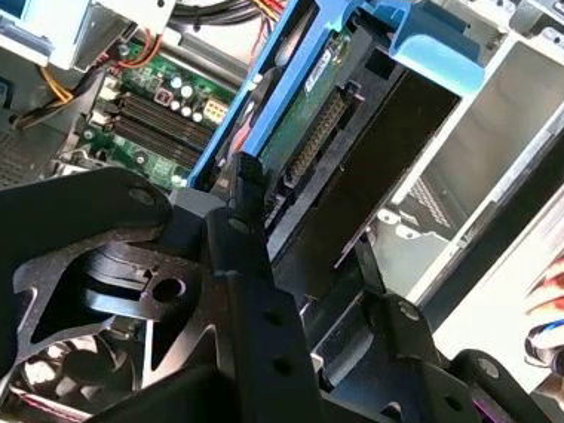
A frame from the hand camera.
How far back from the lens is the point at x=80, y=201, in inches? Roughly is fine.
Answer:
I'd say 4 inches.
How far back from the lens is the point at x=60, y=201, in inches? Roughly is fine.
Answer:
I'd say 4 inches.
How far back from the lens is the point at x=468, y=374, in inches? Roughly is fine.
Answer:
I'd say 5 inches.
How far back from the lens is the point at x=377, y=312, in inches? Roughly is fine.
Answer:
I'd say 5 inches.
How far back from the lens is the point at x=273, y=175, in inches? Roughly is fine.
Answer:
I'd say 6 inches.
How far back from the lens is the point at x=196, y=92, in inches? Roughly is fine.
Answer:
I'd say 17 inches.
